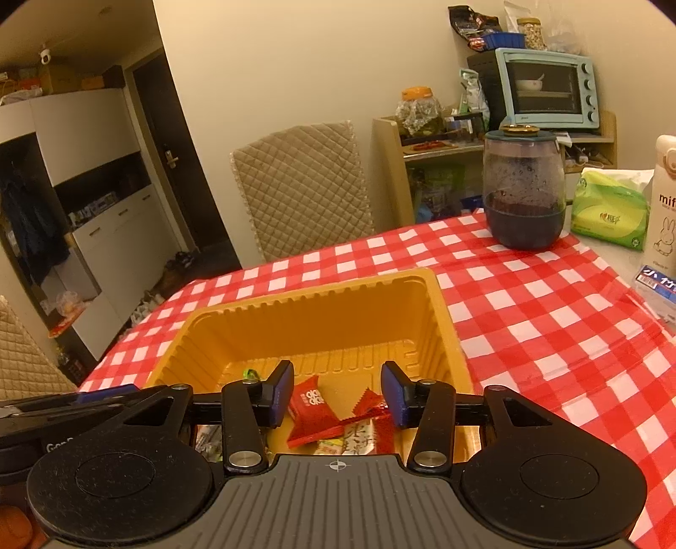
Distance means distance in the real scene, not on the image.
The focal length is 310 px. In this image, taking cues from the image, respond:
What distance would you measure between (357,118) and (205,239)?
96.52 inches

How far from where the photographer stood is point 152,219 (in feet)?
8.240

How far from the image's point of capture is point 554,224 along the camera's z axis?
0.346 metres

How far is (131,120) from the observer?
2200 millimetres

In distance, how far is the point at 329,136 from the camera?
3.163 feet

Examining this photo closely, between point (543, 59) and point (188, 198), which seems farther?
point (188, 198)

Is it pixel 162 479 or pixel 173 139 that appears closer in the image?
pixel 162 479

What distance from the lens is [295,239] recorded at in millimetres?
1111

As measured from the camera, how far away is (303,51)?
96.1 centimetres

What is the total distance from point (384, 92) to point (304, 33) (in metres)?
0.406

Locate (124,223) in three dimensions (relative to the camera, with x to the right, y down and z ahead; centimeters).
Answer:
(-174.9, -56.1, 212.5)

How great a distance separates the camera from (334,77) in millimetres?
1022

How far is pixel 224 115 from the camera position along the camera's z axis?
3.560ft

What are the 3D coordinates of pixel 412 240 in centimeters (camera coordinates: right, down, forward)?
(12.0, -8.2, 49.1)

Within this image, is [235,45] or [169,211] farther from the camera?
[169,211]

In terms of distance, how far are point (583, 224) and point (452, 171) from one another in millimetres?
928

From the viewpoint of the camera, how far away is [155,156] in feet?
8.226

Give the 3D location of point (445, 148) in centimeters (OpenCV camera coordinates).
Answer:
(31.8, -42.4, 82.7)

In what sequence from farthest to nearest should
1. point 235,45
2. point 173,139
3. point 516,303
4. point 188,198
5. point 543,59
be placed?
point 188,198
point 173,139
point 235,45
point 543,59
point 516,303

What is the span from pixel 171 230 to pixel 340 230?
241.5 centimetres

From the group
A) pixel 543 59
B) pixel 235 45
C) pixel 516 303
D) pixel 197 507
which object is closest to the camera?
pixel 197 507

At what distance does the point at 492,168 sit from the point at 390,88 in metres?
0.924

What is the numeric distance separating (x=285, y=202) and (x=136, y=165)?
2361 millimetres
